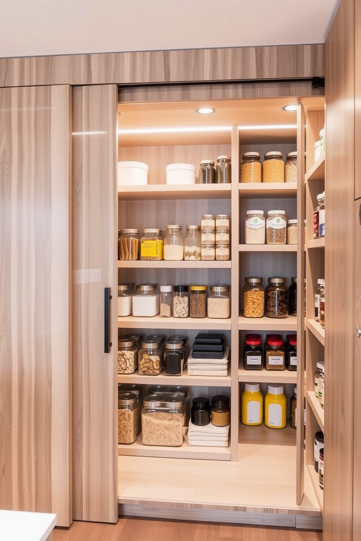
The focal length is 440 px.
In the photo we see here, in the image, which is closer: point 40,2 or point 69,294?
point 40,2

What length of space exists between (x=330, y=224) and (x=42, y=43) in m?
1.46

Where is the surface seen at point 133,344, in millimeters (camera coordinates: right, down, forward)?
(-283, 448, 2642)

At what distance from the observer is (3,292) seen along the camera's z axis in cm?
212

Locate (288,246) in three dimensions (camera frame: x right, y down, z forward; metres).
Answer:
(0.60, -0.13, 2.43)

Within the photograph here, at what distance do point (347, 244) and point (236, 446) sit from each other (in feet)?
4.87

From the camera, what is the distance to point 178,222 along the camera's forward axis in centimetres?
286

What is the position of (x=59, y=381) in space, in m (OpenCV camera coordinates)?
(-0.58, 0.53, 2.07)

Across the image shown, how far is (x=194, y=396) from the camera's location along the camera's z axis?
2.89 m

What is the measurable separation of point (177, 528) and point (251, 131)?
210cm

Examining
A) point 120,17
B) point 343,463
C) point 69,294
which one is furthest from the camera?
point 69,294

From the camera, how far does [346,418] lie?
140 cm

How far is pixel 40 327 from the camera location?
209cm

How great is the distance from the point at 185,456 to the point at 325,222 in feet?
5.06

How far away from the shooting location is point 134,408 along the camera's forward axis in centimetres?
257

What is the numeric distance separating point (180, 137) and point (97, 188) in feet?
2.57

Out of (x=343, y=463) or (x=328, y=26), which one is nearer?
(x=343, y=463)

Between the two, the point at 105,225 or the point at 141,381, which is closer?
the point at 105,225

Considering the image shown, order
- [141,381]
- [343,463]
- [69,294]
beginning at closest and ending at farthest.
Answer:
1. [343,463]
2. [69,294]
3. [141,381]

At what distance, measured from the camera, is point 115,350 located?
2.10 metres

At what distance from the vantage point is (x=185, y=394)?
8.70 feet

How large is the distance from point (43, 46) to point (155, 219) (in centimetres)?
122

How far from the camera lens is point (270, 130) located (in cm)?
248
